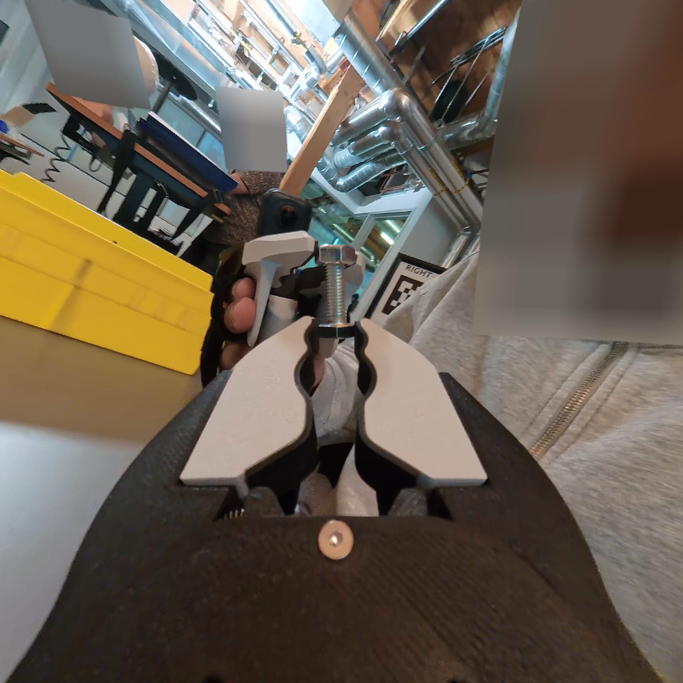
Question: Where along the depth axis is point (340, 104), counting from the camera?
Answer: Around 2.62 m

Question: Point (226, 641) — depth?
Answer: Around 0.04 m

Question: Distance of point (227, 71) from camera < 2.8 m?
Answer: No

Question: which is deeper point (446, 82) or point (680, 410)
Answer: Point (446, 82)

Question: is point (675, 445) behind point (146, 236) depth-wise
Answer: No

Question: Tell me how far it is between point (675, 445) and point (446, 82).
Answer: Around 3.75 m

